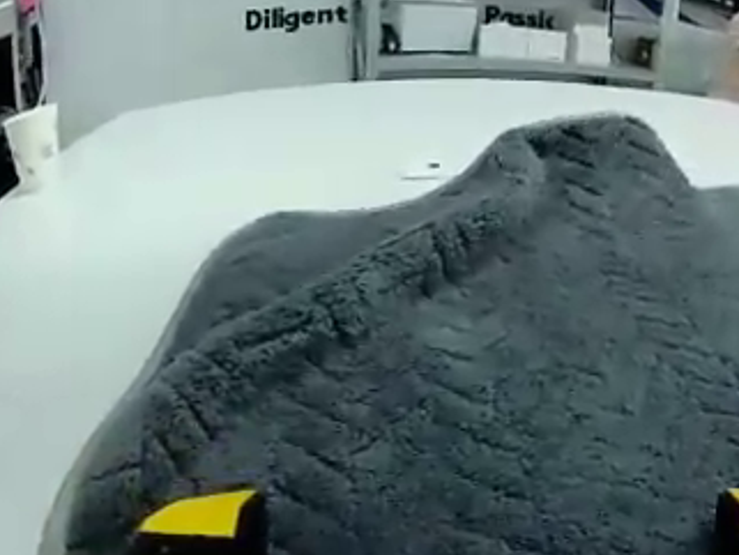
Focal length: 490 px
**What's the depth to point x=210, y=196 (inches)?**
13.9 inches.

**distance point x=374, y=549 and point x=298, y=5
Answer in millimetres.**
2622 millimetres.

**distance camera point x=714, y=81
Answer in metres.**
1.325 metres.

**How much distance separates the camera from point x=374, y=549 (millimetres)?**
109 millimetres.

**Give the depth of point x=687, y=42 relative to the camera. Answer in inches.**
53.1 inches.

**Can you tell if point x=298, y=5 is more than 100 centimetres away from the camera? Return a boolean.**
True

